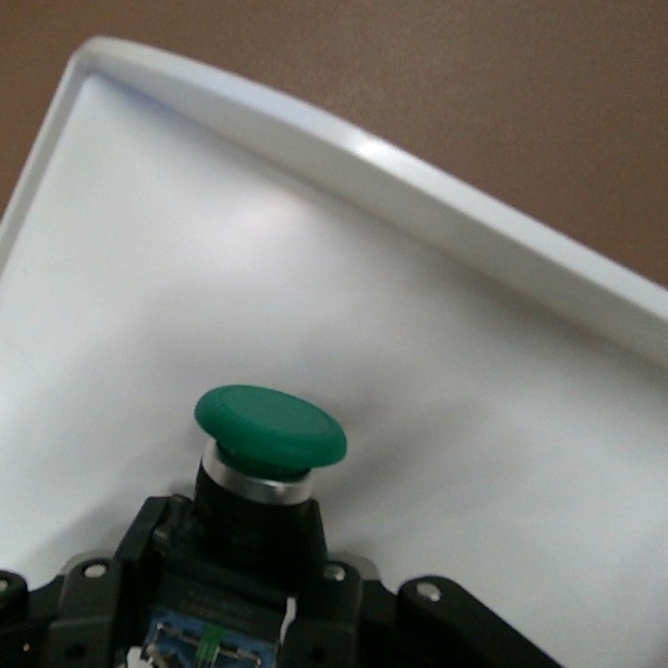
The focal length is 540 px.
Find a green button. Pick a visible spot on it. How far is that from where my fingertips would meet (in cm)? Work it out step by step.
Where the fingertips would meet: at (233, 532), depth ≈ 16.4 cm
Green button: at (273, 437), depth ≈ 12.2 cm
Ahead = object depth - fingertip depth = 12.2 - 16.4 = -4.2 cm
Right of the fingertips ≈ 1.2 cm
Down from the fingertips ≈ -3.7 cm
Distance = sqrt(ahead^2 + right^2 + down^2) = sqrt((-4.2)^2 + 1.2^2 + (-3.7)^2) = 5.7 cm
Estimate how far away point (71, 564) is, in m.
0.12
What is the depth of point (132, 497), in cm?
18.0
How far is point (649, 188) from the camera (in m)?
0.22
